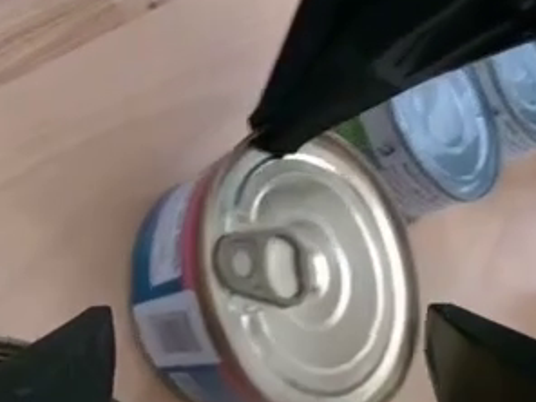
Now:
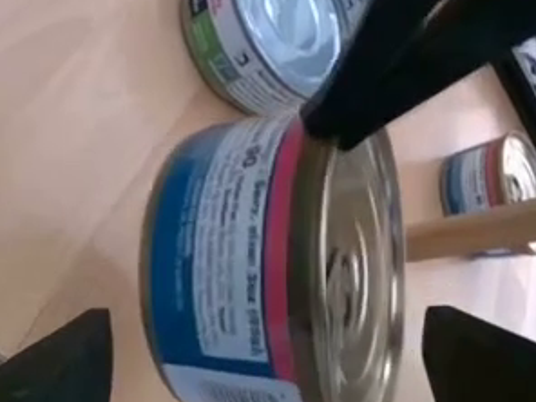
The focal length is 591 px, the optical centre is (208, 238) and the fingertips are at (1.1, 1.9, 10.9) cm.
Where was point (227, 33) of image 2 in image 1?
[374, 125]
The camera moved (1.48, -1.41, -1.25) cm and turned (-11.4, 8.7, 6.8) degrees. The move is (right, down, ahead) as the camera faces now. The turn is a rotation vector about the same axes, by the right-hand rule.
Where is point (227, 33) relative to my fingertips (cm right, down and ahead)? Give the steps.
In image 1: (374, 125)
Lens distortion: small
Without the rotation = (374, 125) rotated by (11.4, -8.7, -6.8) degrees = (266, -13)
Parallax in y = -13 - 33 = -46 px
Pixels from centre = -13 - 238 = -251 px
Depth = (focal length * move down - pixels from centre * move ahead) / parallax = (591 * (-1.41) - (-251) * (-1.25)) / (-46) = (-833.31 - 313.75) / (-46) = -1147.06 / (-46) = 24.9 cm
Right of the camera = (x - centre x) * depth / focal length = (227 - 208) * 24.9 / 591 = 0.8 cm
Down from the camera = (y - centre y) * depth / focal length = (33 - 238) * 24.9 / 591 = -8.6 cm
From the fingertips = (right, down, depth) - fingertips = (0.8, -8.6, 24.9) - (1.1, 1.9, 10.9) = (-0.3, -10.5, 14.0) cm
Would the fingertips close on that exact spot? no
